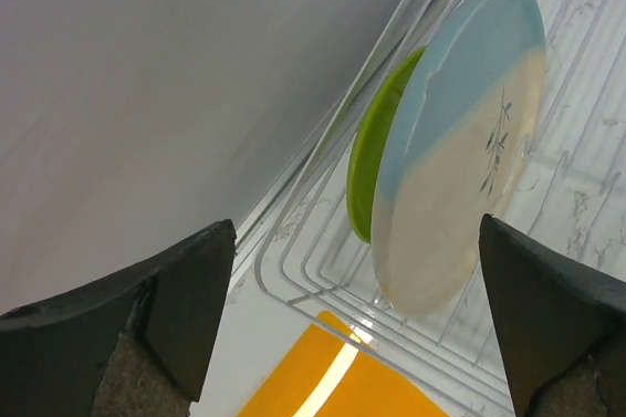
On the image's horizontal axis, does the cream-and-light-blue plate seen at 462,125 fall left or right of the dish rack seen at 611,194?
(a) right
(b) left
(b)
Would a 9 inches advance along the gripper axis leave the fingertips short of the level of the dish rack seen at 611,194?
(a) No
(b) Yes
(a)
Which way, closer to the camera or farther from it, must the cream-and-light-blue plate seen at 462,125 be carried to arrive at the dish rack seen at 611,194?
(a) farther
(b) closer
(a)
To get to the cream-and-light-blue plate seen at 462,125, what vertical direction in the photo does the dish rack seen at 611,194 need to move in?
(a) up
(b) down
(a)
